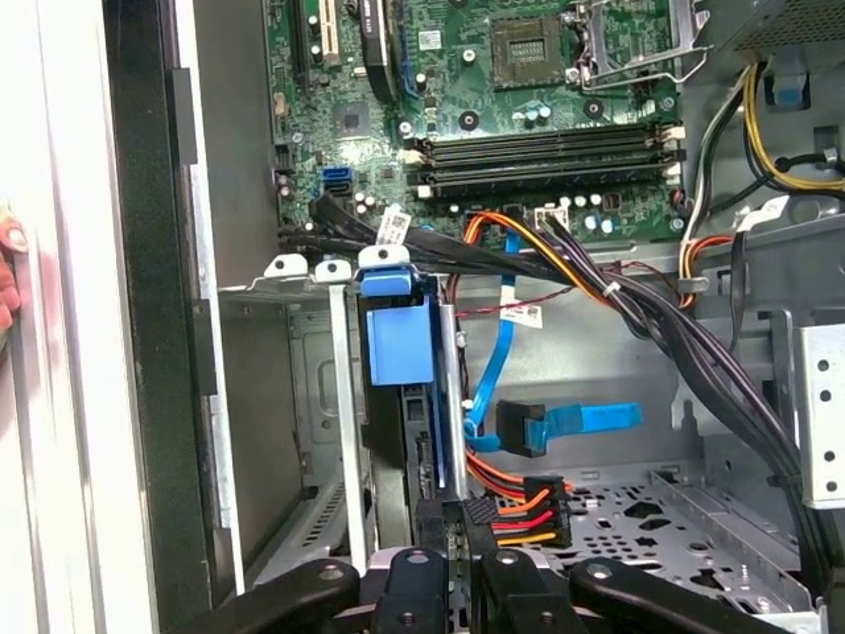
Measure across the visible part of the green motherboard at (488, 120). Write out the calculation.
Real size ~ 24.2 cm
Edges: (273, 120), (679, 120)
Size in the image = 679 - 273 = 406 px
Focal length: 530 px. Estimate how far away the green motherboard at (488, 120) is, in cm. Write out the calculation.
Depth = focal length * real size / size in the image = 530 * 24.2 / 406 = 31.6 cm
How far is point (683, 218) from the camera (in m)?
0.31
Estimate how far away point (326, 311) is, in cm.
33.5
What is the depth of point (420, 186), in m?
0.30
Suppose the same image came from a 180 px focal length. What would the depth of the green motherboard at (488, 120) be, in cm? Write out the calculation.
Depth = focal length * real size / size in the image = 180 * 24.2 / 406 = 10.7 cm
